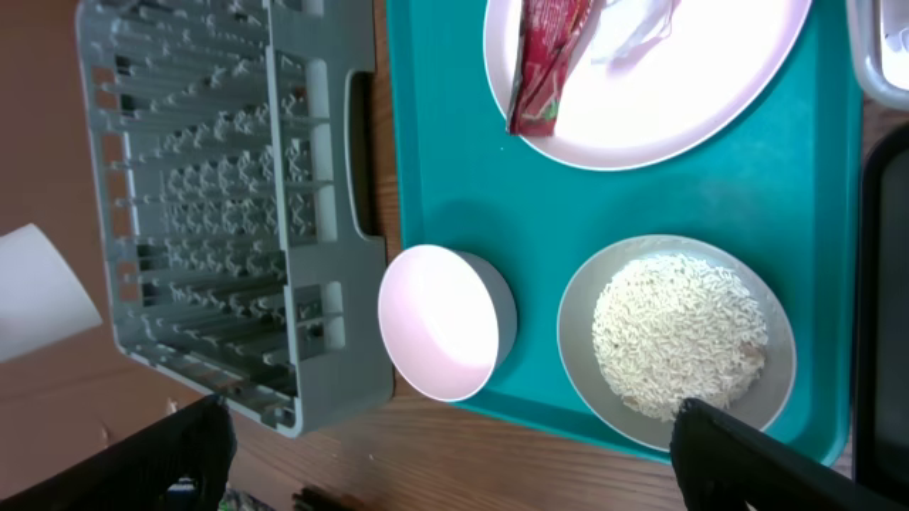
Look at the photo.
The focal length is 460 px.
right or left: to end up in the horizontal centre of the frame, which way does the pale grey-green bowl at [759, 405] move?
left
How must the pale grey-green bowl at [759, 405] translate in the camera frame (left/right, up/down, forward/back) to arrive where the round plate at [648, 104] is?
left 43mm, up 169mm, forward 36mm
